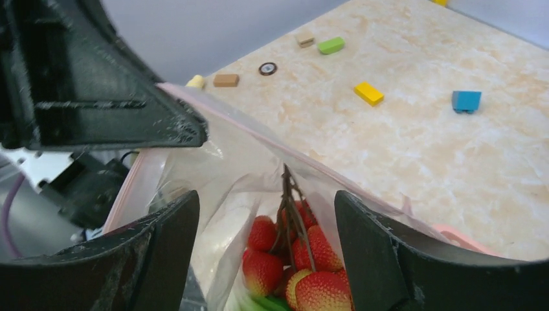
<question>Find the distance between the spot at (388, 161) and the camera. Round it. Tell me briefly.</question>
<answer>Around 43 centimetres.</answer>
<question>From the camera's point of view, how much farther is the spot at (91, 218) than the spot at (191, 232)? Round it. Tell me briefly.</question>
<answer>The spot at (91, 218) is farther by 20 centimetres.</answer>
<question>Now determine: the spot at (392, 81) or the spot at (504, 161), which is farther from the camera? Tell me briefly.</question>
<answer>The spot at (392, 81).</answer>
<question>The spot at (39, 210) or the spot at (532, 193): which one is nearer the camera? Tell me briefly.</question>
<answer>The nearer one is the spot at (532, 193).</answer>
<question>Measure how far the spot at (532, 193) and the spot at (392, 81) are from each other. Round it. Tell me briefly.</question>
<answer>About 27 centimetres apart.</answer>
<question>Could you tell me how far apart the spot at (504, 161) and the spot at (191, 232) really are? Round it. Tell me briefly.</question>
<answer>They're about 46 centimetres apart.</answer>
